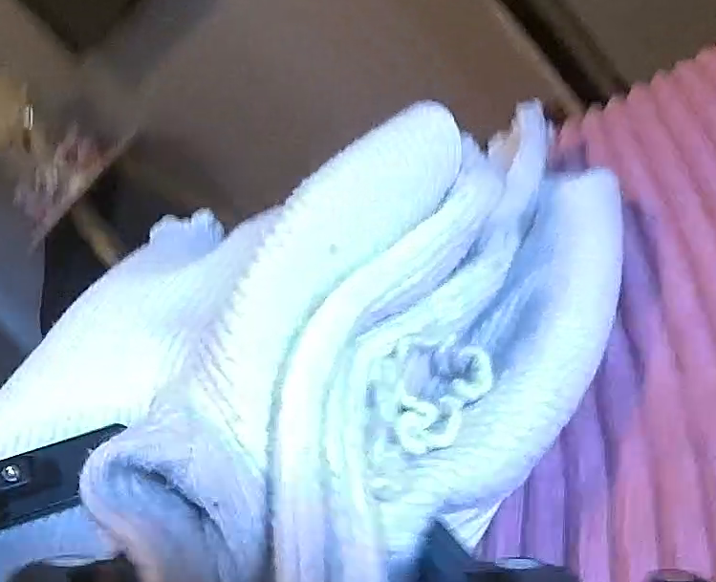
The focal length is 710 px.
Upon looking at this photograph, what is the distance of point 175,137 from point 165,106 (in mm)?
98

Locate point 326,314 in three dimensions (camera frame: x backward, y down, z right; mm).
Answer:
(-144, 5, -6)

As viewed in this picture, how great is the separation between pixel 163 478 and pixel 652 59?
1.154 metres

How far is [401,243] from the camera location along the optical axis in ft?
0.505

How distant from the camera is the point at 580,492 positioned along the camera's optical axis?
6.12 inches

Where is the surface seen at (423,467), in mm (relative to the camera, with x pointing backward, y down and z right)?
(-136, 34, 13)

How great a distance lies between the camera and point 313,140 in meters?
1.868

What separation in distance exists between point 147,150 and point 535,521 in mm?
2009

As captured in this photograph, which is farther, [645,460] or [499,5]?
[499,5]

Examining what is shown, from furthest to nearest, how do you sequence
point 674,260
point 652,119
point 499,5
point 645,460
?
point 499,5
point 652,119
point 674,260
point 645,460

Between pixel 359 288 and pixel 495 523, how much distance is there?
0.068 meters

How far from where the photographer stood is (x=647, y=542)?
13.0 centimetres

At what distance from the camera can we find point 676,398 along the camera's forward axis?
0.152 metres

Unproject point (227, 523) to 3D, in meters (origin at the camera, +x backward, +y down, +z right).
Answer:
(-0.118, 0.040, -0.022)

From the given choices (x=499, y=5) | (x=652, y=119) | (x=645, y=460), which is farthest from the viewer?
(x=499, y=5)

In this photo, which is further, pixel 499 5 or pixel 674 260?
pixel 499 5

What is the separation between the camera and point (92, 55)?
1.837 meters

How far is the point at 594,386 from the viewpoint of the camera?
0.582 feet

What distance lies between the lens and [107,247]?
177.3 centimetres

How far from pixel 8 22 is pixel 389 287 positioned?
209.1cm

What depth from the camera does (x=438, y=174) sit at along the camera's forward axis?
157 mm

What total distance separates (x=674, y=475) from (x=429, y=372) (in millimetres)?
58
